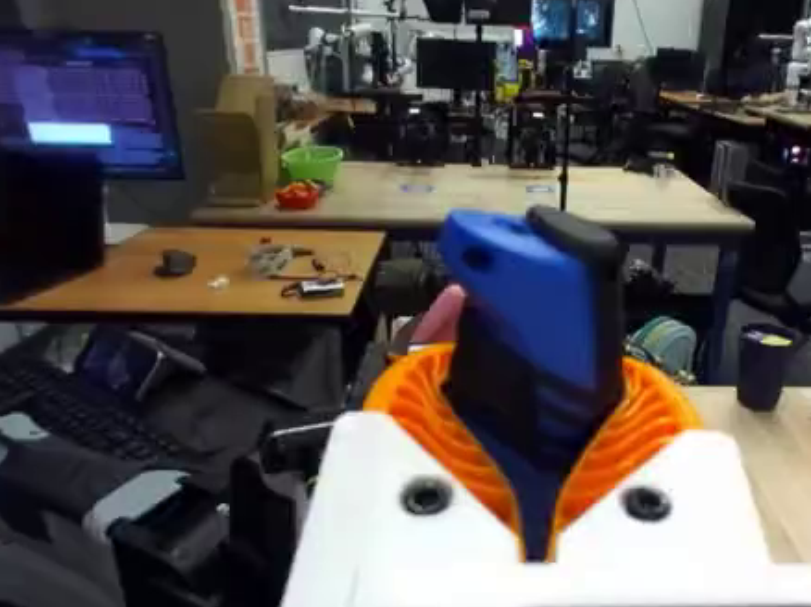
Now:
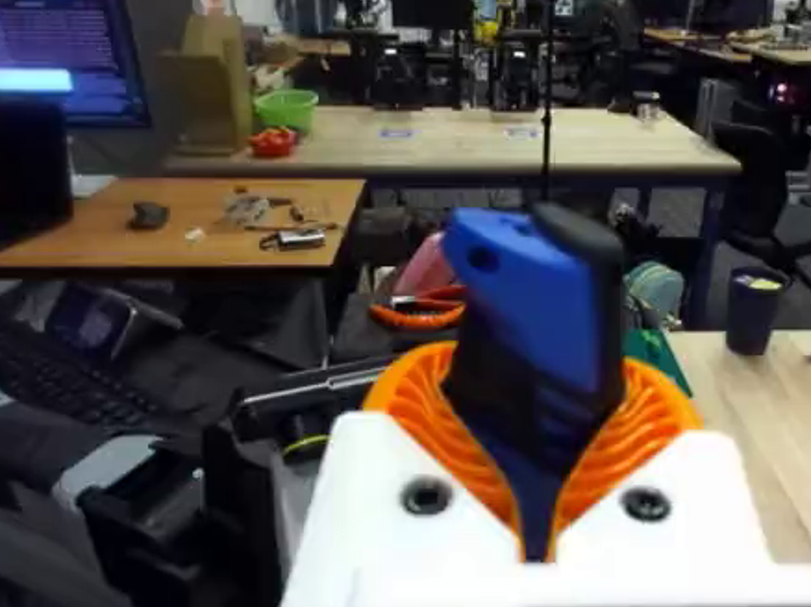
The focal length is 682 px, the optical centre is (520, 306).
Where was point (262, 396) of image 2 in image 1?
[290, 429]
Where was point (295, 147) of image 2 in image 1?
[319, 199]
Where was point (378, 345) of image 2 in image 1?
hidden
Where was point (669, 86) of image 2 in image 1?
[684, 146]
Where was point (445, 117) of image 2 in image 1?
[465, 173]
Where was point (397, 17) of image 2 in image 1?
[421, 78]
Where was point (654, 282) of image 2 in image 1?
[667, 336]
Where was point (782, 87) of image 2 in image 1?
[796, 150]
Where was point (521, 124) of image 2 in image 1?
[538, 182]
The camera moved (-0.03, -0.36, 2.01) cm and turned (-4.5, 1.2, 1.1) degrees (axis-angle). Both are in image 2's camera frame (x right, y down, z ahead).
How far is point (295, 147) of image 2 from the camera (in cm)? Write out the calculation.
In image 1: (319, 199)
Lens distortion: small
Corrected for the turn = (319, 199) rotated by (4.5, -1.2, -1.1) degrees = (298, 147)
Parallax in x = 298 - 295 = 3 px, too small to triangulate
Depth ≈ 217.2 cm
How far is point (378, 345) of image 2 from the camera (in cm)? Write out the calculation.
In image 1: hidden, so can't triangulate
Depth ≈ 86.2 cm
